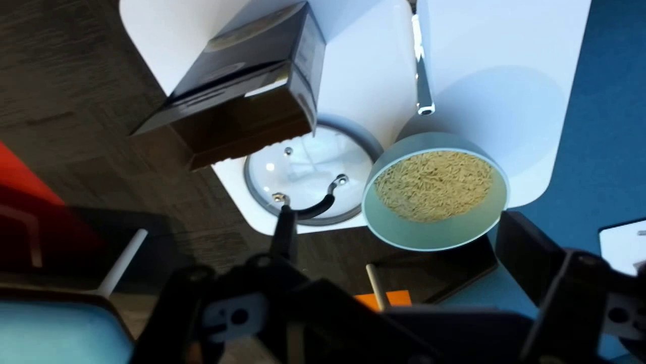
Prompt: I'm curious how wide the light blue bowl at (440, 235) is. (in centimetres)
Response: 15.0 centimetres

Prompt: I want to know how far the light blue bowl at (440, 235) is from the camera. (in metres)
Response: 0.440 metres

